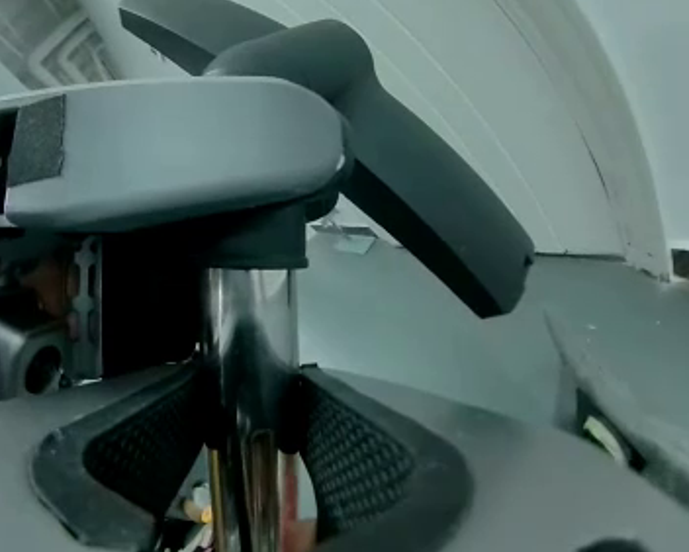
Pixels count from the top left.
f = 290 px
Given 3000 mm, is pixel (x=392, y=257) nearer the camera than that? Reply YES or NO.
=> YES
Please estimate how far pixel (x=509, y=157) lies from pixel (x=73, y=79). Report lengths in millimeters. Roughly is fine. Use a full sentence.
=> As the crow flies, pixel (x=509, y=157) to pixel (x=73, y=79) is 2670 mm.
For this image, determine the depth of pixel (x=509, y=157). Report lengths in millimeters. Roughly is fine. Use a full sentence.
=> The z-distance from the camera to pixel (x=509, y=157) is 570 mm.
Camera distance of pixel (x=474, y=167)? Report lengths in millimeters. Roughly is fine. Use a full sentence.
=> The camera is separated from pixel (x=474, y=167) by 654 mm.
